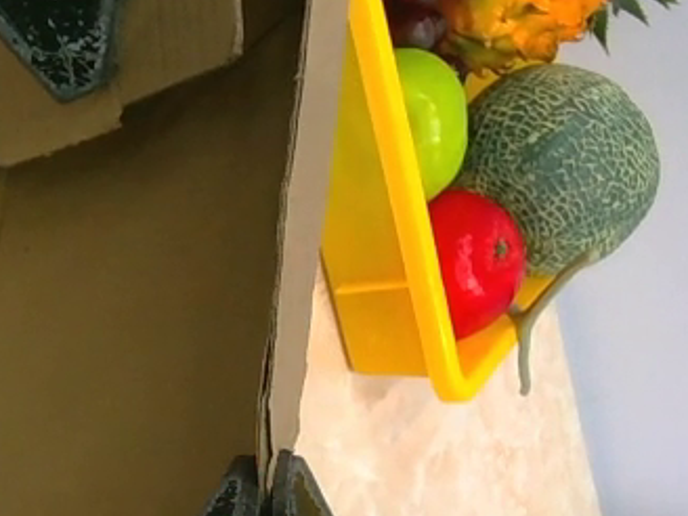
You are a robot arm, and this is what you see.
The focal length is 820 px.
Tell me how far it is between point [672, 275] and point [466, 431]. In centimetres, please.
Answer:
About 24.3 cm apart.
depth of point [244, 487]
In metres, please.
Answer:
Approximately 0.121 m.
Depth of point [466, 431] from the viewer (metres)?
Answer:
Around 0.535 m.
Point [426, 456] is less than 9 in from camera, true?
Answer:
No.
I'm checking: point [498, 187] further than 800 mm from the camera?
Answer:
No.
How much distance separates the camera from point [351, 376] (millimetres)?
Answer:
It's about 417 mm away.
